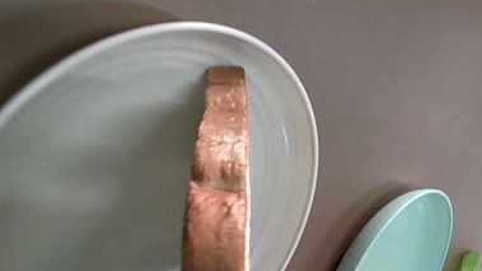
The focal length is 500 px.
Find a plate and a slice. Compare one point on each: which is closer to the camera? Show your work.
Plate: at (47, 260), depth ≈ 21.5 cm
Slice: at (219, 200), depth ≈ 14.8 cm
Comparison: 14.8 < 21.5
Answer: slice
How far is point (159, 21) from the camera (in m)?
0.221
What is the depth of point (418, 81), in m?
0.418
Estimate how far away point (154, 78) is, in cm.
21.6
